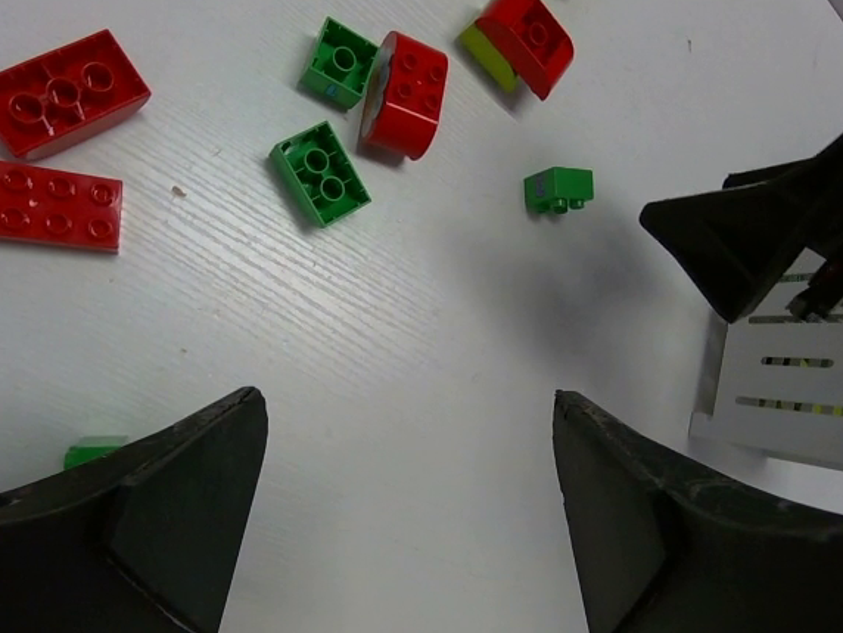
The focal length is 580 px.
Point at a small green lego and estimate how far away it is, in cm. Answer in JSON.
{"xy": [559, 189], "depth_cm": 36.0}
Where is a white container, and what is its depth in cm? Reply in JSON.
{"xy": [815, 376], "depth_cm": 38.5}
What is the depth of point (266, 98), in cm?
30.9
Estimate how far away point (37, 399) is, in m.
0.263
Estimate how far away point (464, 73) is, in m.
0.365
